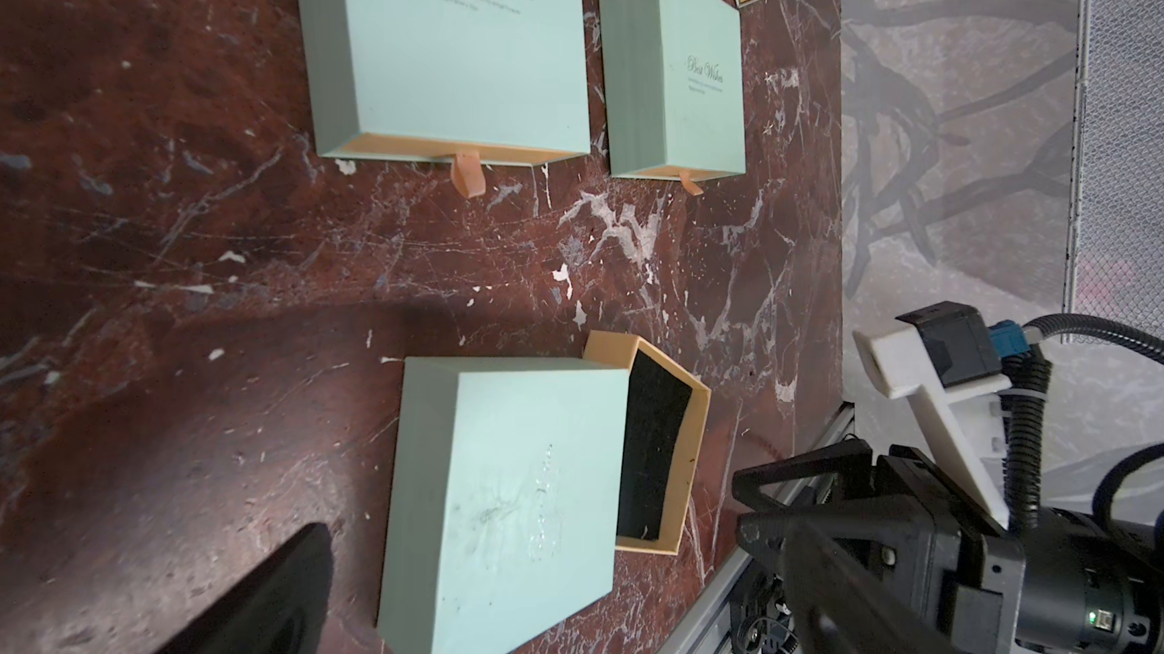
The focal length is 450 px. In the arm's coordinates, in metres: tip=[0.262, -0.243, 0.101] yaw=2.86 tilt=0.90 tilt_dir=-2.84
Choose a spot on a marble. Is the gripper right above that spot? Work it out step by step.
Marble: pixel (180, 289)
Where the gripper would land: (369, 443)
Offset right in the picture ≈ -0.051 m
Offset up in the picture ≈ 0.051 m
Picture right, in the arm's axes = (cos(yaw), sin(yaw)) = (cos(2.86), sin(2.86)) = (-0.961, 0.278)
Picture up, in the arm's axes = (-sin(yaw), cos(yaw)) = (-0.278, -0.961)
Move = offset right × picture right + offset up × picture up = -0.051 × (-0.961, 0.278) + 0.051 × (-0.278, -0.961) = (0.035, -0.063) m
Target = tip + move = (0.262, -0.243) + (0.035, -0.063) = (0.297, -0.306) m
Distance to move = √(0.035² + (-0.063)²) = 0.072 m
Lined up (within 0.02 m)? 0.072 ≥ 0.02, so no
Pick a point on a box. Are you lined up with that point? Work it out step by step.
Box: pixel (511, 429)
Where the gripper would land: (369, 443)
Offset right in the picture ≈ 0.033 m
Offset up in the picture ≈ 0.004 m
Picture right, in the arm's axes = (cos(yaw), sin(yaw)) = (cos(2.86), sin(2.86)) = (-0.961, 0.278)
Picture up, in the arm's axes = (-sin(yaw), cos(yaw)) = (-0.278, -0.961)
Move = offset right × picture right + offset up × picture up = 0.033 × (-0.961, 0.278) + 0.004 × (-0.278, -0.961) = (-0.033, 0.005) m
Target = tip + move = (0.262, -0.243) + (-0.033, 0.005) = (0.229, -0.238) m
Distance to move = √((-0.033)² + 0.005²) = 0.033 m
Lined up (within 0.02 m)? 0.033 ≥ 0.02, so no
